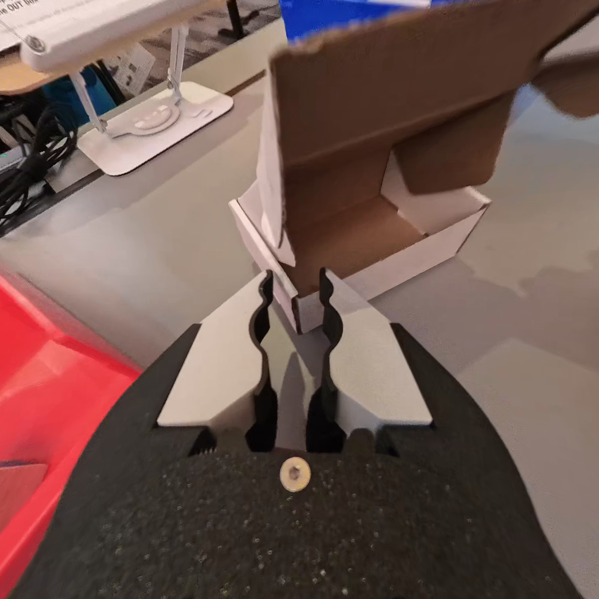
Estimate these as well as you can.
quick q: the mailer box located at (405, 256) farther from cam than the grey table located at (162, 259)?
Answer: no
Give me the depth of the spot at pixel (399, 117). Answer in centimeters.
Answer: 10.5 centimeters
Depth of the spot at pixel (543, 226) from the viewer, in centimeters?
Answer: 22.2 centimeters
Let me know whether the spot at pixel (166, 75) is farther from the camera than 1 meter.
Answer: yes
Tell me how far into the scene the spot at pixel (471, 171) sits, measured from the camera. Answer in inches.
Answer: 6.4 inches
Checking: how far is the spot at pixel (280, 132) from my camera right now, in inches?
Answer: 3.3 inches
